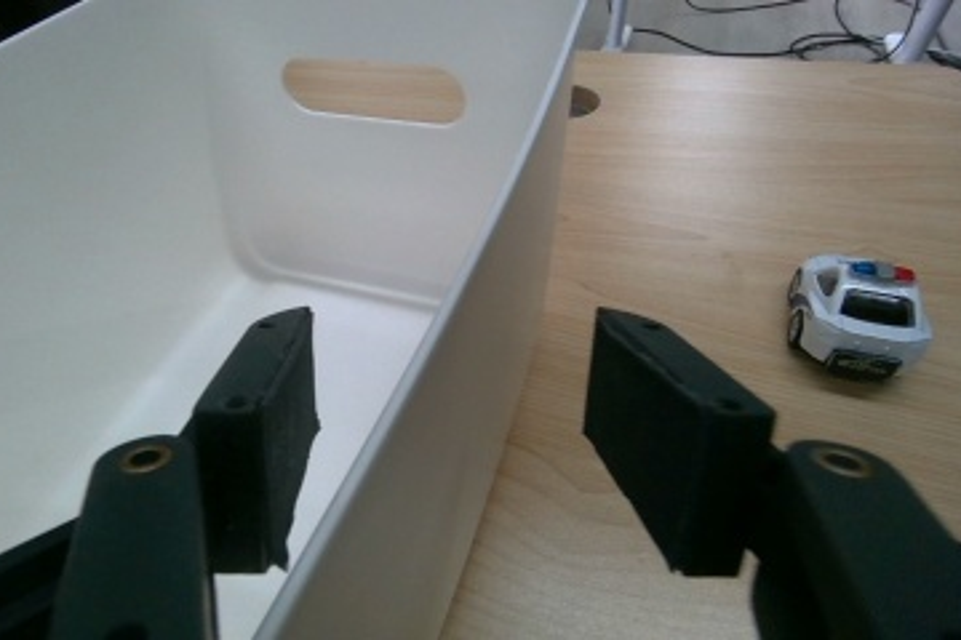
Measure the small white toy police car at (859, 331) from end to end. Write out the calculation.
Actual size ≈ 4.6 cm
Endpoints: (859, 260), (859, 377)
Apparent size = 377 - 260 = 117 px
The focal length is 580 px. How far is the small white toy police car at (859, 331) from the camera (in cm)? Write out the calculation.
Depth = focal length * actual size / apparent size = 580 * 4.6 / 117 = 22.8 cm
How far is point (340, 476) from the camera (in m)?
0.23
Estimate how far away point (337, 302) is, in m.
0.30
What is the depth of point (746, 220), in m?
0.31
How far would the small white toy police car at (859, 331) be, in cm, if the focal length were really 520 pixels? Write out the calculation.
Depth = focal length * actual size / apparent size = 520 * 4.6 / 117 = 20.4 cm
